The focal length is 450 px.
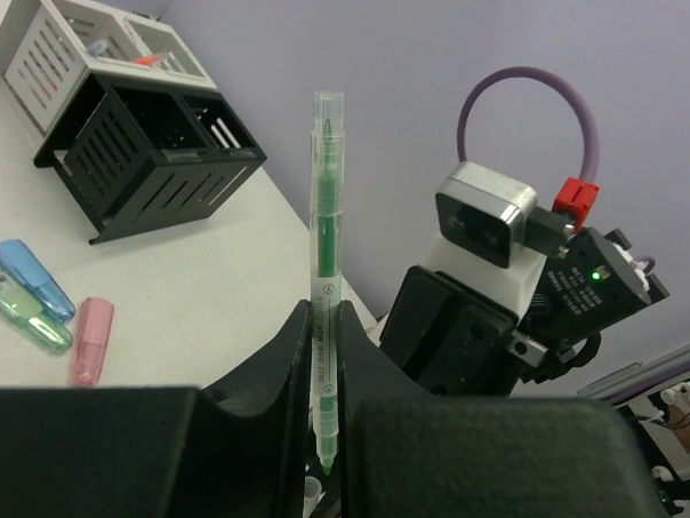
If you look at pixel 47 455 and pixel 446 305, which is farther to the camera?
pixel 446 305

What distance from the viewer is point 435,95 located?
28.56 inches

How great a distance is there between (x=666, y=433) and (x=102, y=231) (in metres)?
0.877

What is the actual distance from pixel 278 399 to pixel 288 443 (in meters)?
0.018

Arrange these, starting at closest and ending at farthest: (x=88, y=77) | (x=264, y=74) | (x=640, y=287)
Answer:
(x=640, y=287) → (x=88, y=77) → (x=264, y=74)

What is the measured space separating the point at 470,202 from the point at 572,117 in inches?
22.11

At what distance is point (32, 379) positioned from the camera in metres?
0.343

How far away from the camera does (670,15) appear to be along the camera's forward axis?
59.1 centimetres

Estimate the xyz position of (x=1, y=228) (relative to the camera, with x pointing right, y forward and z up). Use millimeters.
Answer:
(-306, 393, 27)

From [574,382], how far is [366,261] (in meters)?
0.410

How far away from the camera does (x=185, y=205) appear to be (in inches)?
20.46

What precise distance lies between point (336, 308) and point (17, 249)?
371 mm

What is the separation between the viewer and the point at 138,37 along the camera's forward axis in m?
0.493

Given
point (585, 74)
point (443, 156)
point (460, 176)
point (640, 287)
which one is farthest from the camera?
point (443, 156)

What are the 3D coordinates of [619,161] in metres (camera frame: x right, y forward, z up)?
(0.405, 0.648, 0.143)

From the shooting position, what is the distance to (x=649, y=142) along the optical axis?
0.630 metres

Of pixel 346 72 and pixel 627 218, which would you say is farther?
pixel 346 72

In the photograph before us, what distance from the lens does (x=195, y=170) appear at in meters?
0.459

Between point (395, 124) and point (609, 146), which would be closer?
point (609, 146)

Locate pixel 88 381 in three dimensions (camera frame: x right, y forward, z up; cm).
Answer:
(-21.2, 36.5, -10.1)

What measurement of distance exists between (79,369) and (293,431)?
34.1cm

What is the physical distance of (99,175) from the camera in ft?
1.437

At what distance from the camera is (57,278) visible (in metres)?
0.405
